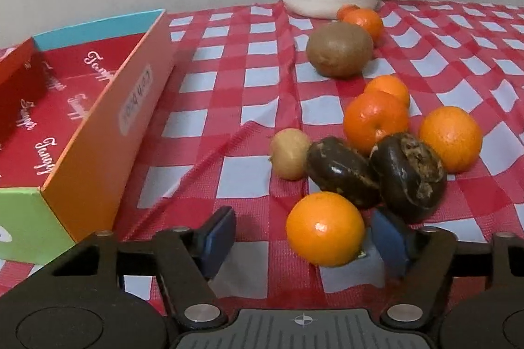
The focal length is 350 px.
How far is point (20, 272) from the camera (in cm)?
13.0
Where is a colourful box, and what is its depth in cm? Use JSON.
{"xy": [38, 135], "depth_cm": 23.2}
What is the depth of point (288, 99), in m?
0.257
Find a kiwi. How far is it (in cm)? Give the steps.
Position in the image: (338, 49)
Endpoints: (306, 49), (373, 49)
Size in the image = 373 - 306 = 67 px
Physical size: about 5.6 cm
Distance from the camera = focal length * physical size / size in the image = 350 * 5.6 / 67 = 29.3 cm
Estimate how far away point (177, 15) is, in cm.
46.5
